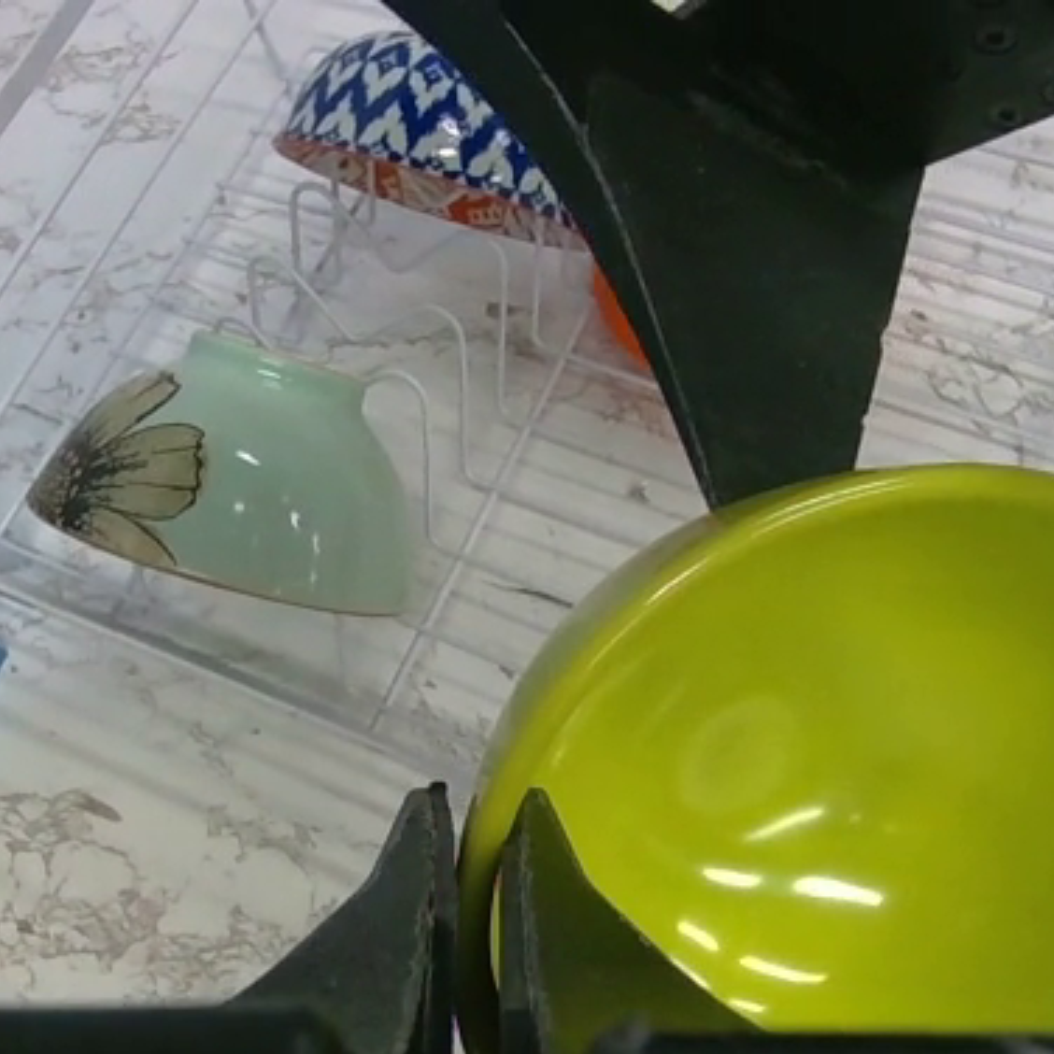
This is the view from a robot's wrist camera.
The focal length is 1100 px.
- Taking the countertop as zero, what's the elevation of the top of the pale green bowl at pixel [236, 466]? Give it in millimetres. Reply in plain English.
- Its top is 131 millimeters up.
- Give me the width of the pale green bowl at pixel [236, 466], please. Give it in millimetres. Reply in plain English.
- Around 97 millimeters across.
